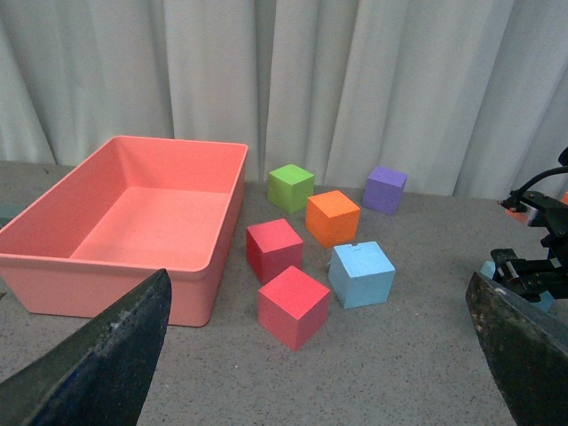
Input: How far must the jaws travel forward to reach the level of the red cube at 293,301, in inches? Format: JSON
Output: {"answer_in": 8.3}
